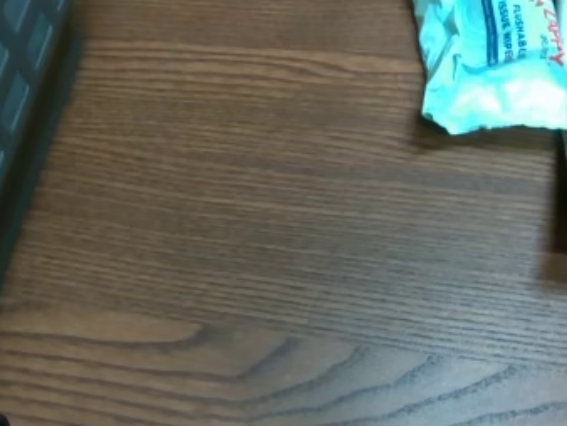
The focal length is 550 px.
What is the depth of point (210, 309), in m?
0.249
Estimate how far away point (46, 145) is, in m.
0.289
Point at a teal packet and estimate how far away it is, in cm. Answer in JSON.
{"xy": [500, 77], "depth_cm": 24.4}
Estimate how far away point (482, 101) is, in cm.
24.8
